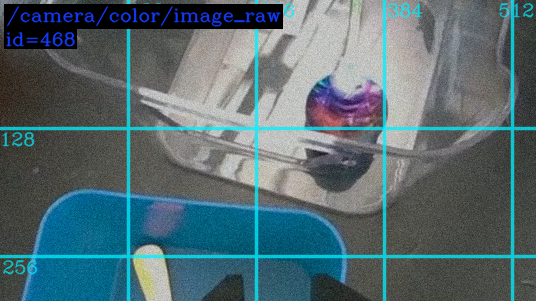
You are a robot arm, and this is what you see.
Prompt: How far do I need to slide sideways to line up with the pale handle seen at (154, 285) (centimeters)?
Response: Left: 5.5 centimeters

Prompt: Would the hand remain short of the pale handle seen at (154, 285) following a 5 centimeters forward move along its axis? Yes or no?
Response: Yes

